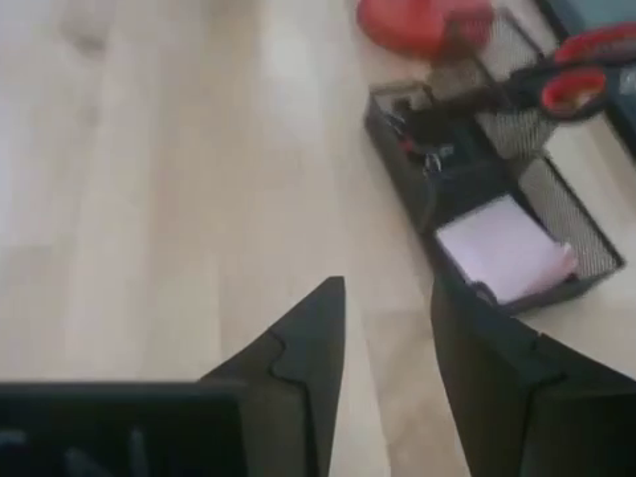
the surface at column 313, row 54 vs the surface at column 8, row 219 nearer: the surface at column 8, row 219
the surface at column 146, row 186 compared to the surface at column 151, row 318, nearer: the surface at column 151, row 318
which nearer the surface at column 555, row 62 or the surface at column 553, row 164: the surface at column 555, row 62
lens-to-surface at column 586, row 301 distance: 307 millimeters
